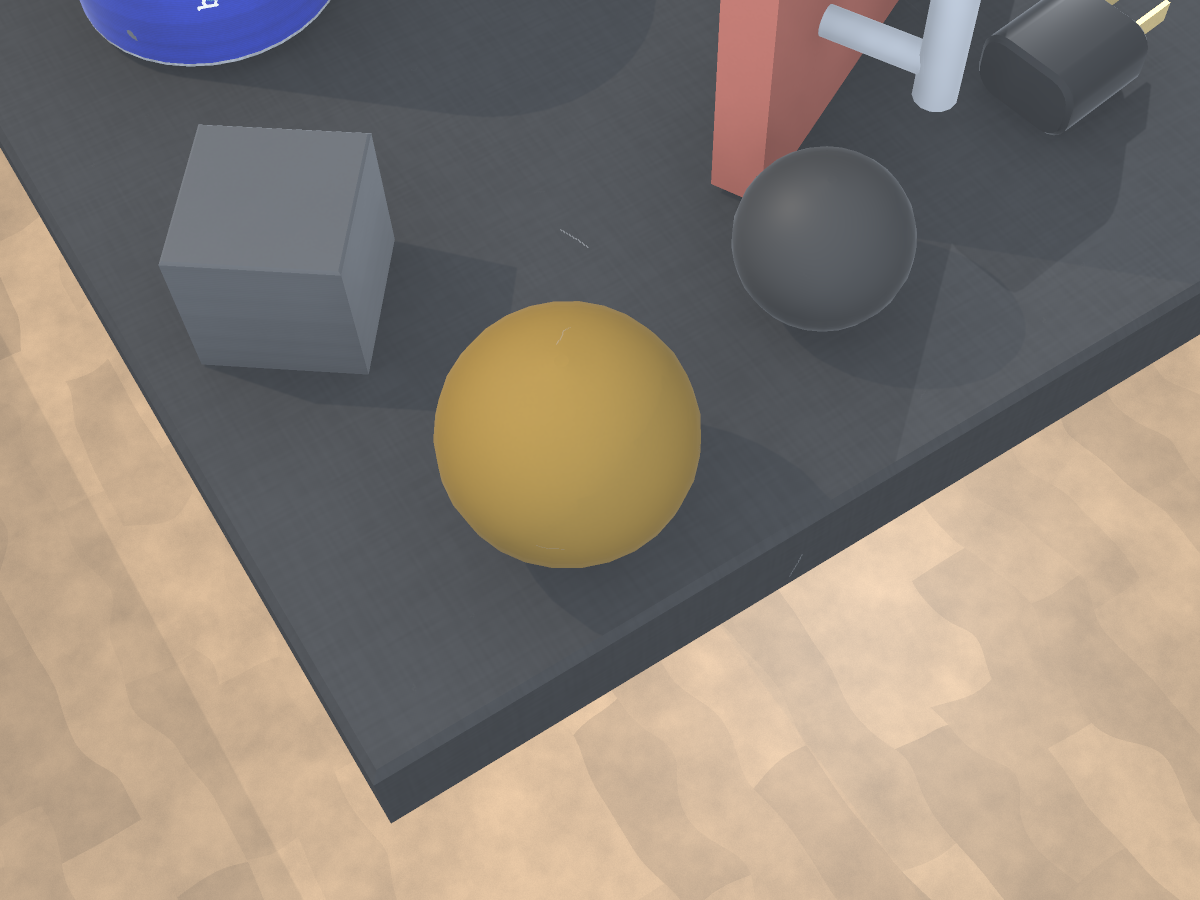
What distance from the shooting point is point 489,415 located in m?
0.317

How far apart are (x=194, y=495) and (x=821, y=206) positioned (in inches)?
44.20

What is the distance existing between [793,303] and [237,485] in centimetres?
13.4

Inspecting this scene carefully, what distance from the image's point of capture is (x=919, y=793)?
1245mm

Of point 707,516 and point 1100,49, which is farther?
point 1100,49

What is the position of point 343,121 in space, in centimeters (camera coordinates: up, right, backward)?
(8.7, -6.8, -42.5)

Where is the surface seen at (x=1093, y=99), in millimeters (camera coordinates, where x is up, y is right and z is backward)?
(89, 126, -407)

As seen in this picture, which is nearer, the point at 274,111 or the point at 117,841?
the point at 274,111

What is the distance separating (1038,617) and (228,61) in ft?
3.373

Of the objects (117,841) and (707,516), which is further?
(117,841)

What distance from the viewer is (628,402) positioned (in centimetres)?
31.6

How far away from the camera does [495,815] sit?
1245mm

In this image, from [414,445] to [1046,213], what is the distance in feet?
0.554

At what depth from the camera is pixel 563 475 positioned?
313 millimetres

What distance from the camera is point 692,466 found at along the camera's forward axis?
0.331 metres

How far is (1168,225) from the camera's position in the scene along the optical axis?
40.0cm

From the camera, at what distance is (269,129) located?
0.370m
